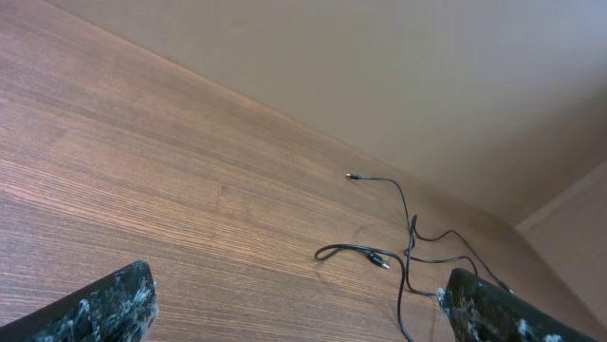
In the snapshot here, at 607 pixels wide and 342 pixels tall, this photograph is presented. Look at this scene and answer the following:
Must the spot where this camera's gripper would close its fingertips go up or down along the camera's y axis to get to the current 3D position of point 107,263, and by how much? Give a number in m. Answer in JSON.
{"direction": "down", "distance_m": 0.036}

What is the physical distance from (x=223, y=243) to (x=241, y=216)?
0.160ft

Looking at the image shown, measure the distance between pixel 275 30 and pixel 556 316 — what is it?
78.1cm

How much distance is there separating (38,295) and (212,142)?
0.264 meters

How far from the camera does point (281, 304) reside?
28.9 cm

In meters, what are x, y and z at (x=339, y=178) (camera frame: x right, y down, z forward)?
(0.063, 0.011, 0.555)

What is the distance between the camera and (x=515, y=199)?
90.3 centimetres

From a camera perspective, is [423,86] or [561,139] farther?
[561,139]

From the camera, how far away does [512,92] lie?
0.672 m

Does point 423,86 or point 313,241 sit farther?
point 423,86

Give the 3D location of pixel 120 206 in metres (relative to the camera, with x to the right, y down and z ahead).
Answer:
(-0.164, 0.031, 0.274)

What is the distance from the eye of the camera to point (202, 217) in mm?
316

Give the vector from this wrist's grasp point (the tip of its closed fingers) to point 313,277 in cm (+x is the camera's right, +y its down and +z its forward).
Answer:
(1.2, 8.2, 24.1)

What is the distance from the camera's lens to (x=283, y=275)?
0.317 metres

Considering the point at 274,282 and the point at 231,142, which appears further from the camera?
the point at 231,142

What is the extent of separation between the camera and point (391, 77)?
616 millimetres

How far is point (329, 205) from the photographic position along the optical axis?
46.7cm

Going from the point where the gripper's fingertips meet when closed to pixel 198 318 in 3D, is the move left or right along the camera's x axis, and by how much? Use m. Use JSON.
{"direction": "left", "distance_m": 0.081}

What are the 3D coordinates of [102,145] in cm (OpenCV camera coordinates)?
(-20.7, -2.7, 31.5)

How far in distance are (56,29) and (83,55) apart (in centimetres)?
6.3

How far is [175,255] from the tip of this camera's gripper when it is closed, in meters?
0.209

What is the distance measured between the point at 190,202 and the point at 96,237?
9.4 centimetres

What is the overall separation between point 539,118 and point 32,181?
924mm

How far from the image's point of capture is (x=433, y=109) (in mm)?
675

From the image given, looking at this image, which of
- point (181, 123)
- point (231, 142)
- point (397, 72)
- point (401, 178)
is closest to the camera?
point (181, 123)

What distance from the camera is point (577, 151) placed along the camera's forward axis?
2.655ft

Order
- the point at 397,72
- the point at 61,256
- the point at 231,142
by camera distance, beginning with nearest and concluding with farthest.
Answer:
1. the point at 61,256
2. the point at 231,142
3. the point at 397,72
